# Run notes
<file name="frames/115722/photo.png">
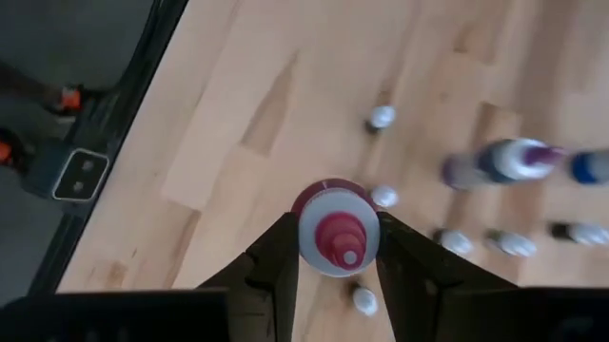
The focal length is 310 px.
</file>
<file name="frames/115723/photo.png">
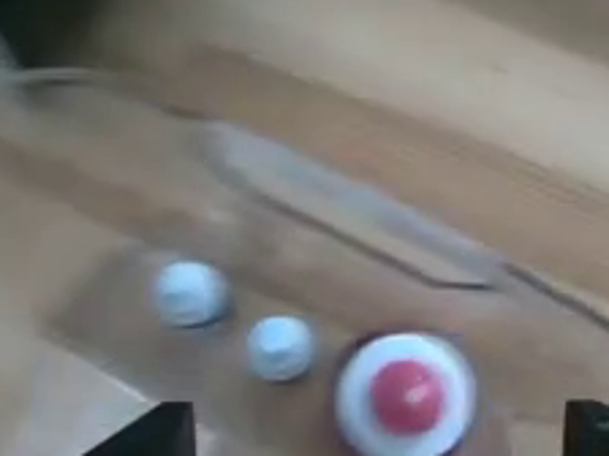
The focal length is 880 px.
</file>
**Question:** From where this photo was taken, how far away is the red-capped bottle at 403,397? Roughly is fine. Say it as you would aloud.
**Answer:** Twenty-one centimetres.

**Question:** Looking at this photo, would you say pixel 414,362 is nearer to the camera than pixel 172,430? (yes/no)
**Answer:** No.

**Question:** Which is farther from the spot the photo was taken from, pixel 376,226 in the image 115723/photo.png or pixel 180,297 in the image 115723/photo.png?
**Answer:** Pixel 376,226 in the image 115723/photo.png.

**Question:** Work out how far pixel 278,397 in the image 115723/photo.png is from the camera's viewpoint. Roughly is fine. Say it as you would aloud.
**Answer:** Twenty-eight centimetres.

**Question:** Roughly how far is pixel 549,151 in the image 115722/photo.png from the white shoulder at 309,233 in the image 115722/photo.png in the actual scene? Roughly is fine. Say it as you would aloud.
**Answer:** Twenty centimetres.

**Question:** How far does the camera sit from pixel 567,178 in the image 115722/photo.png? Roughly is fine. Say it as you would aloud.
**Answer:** Thirty-one centimetres.

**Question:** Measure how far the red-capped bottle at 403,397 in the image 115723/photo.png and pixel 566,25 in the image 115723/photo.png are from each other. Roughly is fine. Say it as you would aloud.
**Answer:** Fifteen centimetres.

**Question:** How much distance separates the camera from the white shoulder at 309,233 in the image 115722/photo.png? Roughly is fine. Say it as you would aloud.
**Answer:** Ten centimetres.

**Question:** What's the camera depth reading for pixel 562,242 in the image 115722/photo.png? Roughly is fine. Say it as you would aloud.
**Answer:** Thirty-one centimetres.

